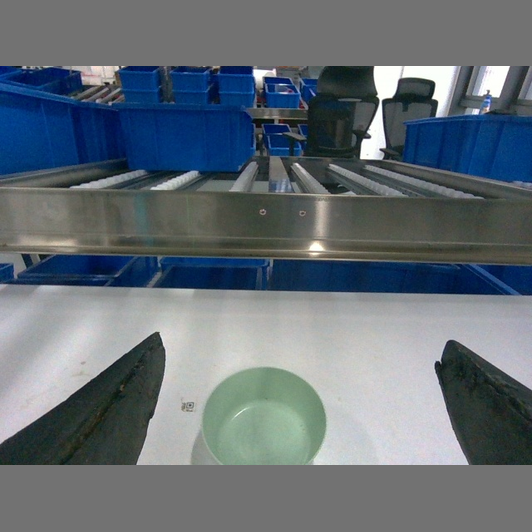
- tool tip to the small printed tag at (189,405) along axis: 6.7 inches
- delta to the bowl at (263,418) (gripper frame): 0.8 inches left, 9.8 inches down, 6.2 inches forward
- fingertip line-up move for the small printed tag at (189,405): 4.1 inches left, 9.8 inches down
